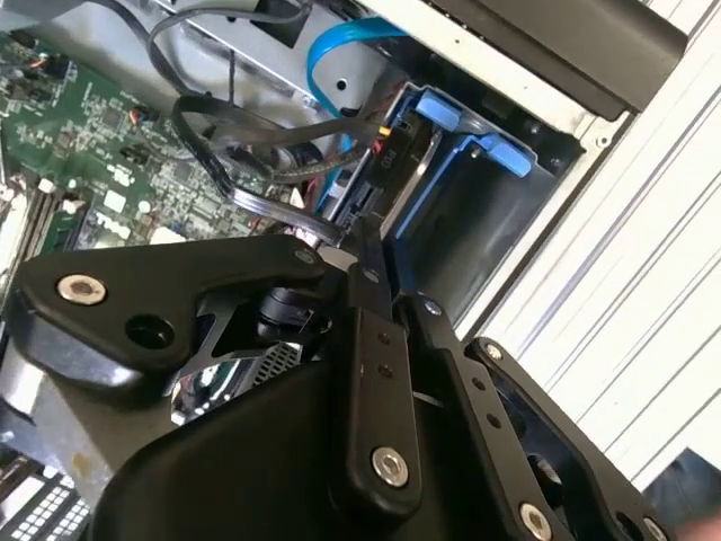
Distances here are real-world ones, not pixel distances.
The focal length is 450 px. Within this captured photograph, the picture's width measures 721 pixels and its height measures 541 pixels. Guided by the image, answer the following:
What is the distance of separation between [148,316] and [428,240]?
0.260 meters

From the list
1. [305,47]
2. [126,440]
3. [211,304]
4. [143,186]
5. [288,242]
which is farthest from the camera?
[143,186]

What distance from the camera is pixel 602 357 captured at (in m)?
0.359

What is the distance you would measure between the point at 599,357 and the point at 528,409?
29.8 cm

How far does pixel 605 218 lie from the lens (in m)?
0.327

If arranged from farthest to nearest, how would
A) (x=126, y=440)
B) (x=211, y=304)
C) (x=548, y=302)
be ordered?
1. (x=548, y=302)
2. (x=211, y=304)
3. (x=126, y=440)

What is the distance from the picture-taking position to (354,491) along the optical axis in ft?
0.204

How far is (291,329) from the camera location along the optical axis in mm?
115

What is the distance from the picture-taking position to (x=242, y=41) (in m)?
0.215

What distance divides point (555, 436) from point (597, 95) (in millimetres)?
115

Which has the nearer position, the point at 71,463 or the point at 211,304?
the point at 71,463

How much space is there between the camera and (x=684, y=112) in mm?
302

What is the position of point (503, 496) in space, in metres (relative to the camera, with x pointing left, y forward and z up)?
(-0.022, 0.068, -0.035)

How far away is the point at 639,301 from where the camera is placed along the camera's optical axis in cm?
34.3

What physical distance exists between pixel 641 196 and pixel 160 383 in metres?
0.351

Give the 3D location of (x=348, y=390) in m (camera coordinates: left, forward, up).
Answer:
(0.002, 0.079, -0.022)

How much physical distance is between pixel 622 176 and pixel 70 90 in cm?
39.1

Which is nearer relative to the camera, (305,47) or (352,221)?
(352,221)

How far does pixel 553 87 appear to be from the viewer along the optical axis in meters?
0.150

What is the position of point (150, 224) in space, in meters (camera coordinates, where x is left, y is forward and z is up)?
(0.152, 0.324, 0.032)

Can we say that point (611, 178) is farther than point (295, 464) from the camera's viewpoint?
Yes

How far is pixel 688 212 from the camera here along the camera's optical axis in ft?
1.051

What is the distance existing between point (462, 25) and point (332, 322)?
0.109m
